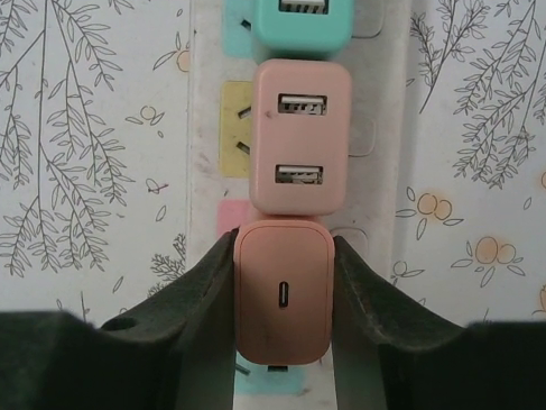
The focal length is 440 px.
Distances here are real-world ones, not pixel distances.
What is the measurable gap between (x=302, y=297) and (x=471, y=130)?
12.0cm

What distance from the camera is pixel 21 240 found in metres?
0.19

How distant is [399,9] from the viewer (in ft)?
0.51

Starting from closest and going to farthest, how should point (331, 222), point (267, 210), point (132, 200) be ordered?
point (267, 210) < point (331, 222) < point (132, 200)

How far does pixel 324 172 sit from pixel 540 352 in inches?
3.33

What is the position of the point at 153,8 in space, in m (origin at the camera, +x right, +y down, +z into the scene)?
(-0.048, -0.079, 0.176)

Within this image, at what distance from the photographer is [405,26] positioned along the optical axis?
157 mm

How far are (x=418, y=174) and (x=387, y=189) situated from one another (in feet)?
0.10

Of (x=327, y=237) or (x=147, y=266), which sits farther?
(x=147, y=266)

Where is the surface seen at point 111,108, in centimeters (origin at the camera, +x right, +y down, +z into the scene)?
(-6.6, -4.0, 18.2)

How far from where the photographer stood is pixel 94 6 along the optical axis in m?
0.17

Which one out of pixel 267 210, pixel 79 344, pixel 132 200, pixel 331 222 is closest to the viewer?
pixel 79 344

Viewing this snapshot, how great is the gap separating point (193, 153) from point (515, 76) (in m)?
0.14

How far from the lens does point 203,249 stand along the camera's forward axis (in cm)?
16.3

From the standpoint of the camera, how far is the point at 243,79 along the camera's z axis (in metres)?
0.15

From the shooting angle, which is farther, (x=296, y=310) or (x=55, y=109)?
(x=55, y=109)

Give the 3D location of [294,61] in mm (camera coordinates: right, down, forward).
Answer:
(5, -36, 110)

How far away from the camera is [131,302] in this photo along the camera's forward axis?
197 millimetres

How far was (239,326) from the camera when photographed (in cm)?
11.1

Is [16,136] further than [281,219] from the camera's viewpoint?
Yes

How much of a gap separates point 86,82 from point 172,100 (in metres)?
0.04

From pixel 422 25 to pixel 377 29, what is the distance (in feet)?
0.13

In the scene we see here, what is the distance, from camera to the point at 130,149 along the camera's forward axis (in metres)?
0.19
